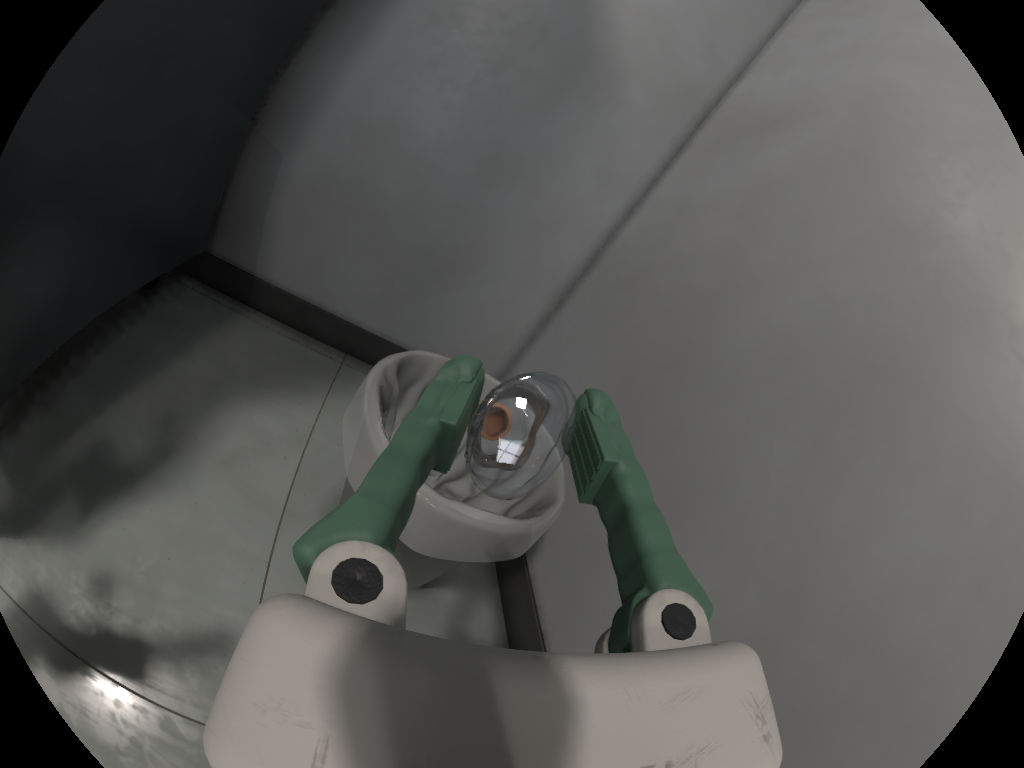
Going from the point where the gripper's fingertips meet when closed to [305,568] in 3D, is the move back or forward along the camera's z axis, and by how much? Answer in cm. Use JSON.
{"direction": "back", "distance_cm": 8.5}

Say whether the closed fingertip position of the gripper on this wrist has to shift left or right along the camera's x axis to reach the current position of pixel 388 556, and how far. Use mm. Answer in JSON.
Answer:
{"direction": "left", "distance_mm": 28}

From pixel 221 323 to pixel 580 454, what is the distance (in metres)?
0.881

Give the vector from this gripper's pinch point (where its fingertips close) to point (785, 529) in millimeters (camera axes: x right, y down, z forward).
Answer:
(276, 141, 109)

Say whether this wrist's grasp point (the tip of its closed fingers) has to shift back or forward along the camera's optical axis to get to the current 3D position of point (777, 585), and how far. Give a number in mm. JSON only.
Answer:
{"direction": "forward", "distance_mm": 86}

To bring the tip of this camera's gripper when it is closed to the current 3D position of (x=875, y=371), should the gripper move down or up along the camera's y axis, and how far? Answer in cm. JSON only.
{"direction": "up", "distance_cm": 2.2}

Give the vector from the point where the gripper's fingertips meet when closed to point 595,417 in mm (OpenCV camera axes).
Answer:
(25, 4, -16)

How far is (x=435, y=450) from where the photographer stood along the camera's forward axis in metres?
0.097

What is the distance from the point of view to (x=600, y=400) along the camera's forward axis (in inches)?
4.86

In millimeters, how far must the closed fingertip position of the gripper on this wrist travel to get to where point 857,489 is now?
346

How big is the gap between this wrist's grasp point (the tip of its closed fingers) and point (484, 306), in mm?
731

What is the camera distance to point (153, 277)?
379mm

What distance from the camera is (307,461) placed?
53.1 cm

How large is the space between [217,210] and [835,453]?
4.001 ft

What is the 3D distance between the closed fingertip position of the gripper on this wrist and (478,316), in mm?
740

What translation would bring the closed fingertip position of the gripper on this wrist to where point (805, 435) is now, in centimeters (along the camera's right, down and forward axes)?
(31.1, 4.7, 12.9)

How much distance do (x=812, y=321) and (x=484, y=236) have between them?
0.670 m

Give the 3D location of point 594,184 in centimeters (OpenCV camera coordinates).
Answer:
(19.6, -47.3, 68.8)

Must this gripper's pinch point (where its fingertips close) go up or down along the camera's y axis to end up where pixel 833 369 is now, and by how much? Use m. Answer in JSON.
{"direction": "up", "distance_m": 0.025}

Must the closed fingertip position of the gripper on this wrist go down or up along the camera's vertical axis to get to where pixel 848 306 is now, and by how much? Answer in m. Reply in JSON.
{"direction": "up", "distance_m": 0.100}
